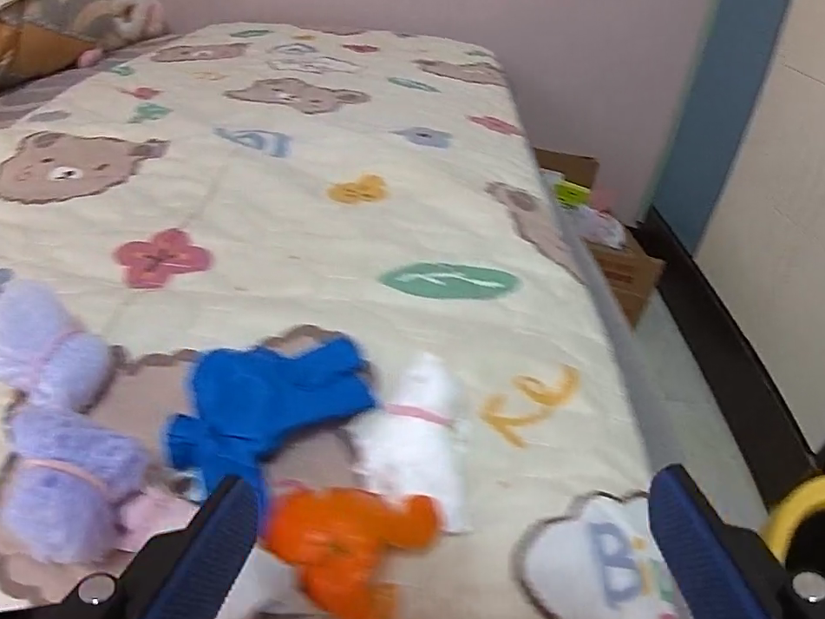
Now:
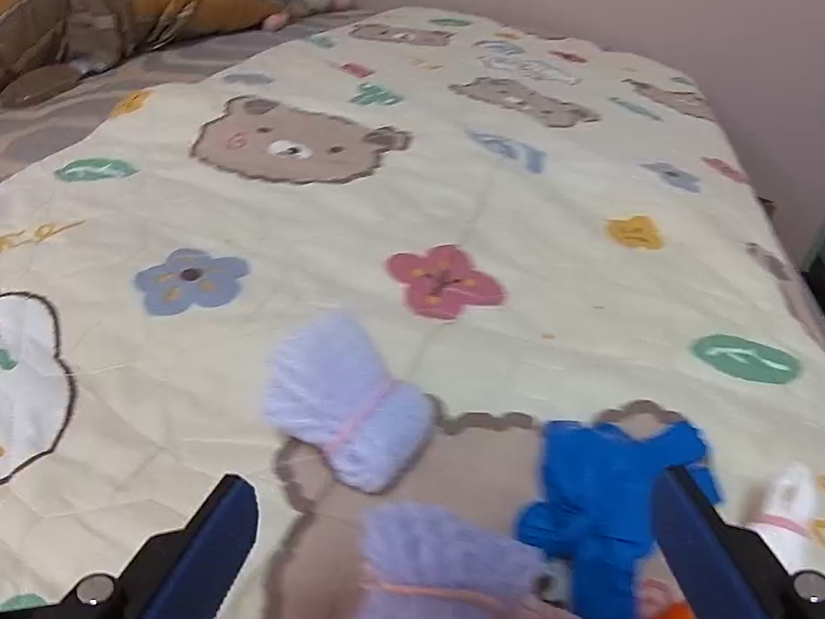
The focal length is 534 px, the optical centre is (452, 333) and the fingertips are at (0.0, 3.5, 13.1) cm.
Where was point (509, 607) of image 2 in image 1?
[109, 485]
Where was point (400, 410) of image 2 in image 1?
[75, 353]
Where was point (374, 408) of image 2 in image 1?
[52, 352]
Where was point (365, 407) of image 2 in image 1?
[45, 352]
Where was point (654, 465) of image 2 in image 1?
[294, 377]
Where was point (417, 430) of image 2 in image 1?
[93, 370]
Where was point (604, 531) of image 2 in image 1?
[221, 430]
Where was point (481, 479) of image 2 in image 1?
[148, 404]
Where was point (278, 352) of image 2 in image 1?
out of view
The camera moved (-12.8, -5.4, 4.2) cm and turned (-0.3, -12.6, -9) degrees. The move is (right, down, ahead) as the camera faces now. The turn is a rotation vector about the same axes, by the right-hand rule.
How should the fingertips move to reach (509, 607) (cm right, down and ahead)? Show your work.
Same point in image 1: (109, 485)
Lens distortion: too large to triangulate
Estimated depth: about 16.8 cm
Right of the camera: about 2.0 cm
Down from the camera: about 9.6 cm
From the fingertips = (right, down, depth) - fingertips = (2.0, 9.6, 16.8) - (0.0, 3.5, 13.1) = (2.0, 6.1, 3.7) cm
Between the fingers? no
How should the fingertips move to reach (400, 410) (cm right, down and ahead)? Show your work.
Same point in image 1: (75, 353)
Lens distortion: too large to triangulate
Estimated depth: about 24.1 cm
Right of the camera = (x - centre x) * depth / focal length = (400 - 452) * 24.1 / 534 = -2.3 cm
Down from the camera = (y - centre y) * depth / focal length = (410 - 333) * 24.1 / 534 = 3.5 cm
From the fingertips = (right, down, depth) - fingertips = (-2.3, 3.5, 24.1) - (0.0, 3.5, 13.1) = (-2.3, 0.0, 11.0) cm
Between the fingers? no
